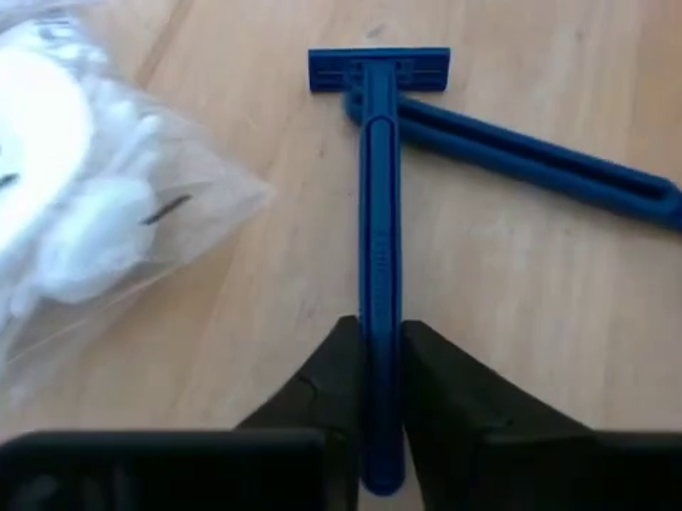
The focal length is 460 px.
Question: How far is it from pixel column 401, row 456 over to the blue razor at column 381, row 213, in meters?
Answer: About 0.053 meters

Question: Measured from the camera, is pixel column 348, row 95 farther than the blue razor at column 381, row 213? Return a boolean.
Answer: True

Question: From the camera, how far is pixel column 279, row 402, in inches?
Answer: About 2.6 inches

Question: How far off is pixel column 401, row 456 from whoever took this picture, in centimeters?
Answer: About 9.4 centimeters

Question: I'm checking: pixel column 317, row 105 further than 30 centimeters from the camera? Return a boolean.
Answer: False

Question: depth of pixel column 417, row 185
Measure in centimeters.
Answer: About 12.9 centimeters

